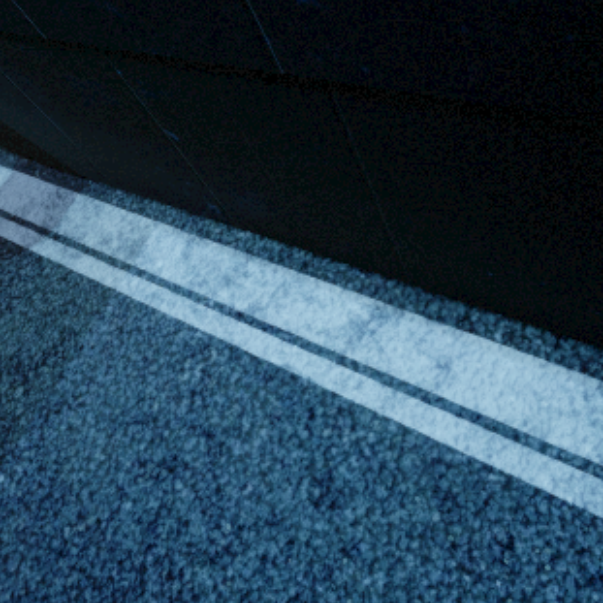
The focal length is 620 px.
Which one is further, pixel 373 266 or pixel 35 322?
pixel 35 322

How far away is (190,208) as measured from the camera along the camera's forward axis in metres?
5.13

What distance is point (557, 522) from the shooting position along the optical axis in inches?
140

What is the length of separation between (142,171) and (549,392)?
10.9 ft

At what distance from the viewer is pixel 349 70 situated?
6.87ft

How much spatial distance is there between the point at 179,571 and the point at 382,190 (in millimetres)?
2696

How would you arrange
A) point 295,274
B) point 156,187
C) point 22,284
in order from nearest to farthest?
point 295,274 → point 156,187 → point 22,284

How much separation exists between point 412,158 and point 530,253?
797 millimetres

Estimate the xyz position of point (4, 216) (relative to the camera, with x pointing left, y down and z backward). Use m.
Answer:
(3.06, -0.89, -6.11)

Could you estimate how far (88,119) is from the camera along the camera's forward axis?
14.3ft

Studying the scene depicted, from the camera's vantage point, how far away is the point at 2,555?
14.8 ft

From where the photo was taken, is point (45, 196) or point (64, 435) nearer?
point (64, 435)

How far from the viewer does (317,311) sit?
14.8ft

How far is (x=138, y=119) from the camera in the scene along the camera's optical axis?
3925 millimetres

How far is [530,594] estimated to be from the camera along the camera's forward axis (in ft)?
11.4

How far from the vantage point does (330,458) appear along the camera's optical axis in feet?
13.4

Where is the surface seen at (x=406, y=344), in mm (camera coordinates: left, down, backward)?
(-681, 258, -4220)

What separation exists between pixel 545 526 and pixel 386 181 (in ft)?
6.66

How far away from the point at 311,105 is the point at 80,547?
11.1 ft

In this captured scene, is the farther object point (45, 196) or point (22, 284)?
point (45, 196)

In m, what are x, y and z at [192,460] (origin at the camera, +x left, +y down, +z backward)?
(0.75, 1.07, -4.36)

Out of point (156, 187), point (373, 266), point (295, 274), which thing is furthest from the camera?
point (156, 187)

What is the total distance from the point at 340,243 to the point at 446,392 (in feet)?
3.81
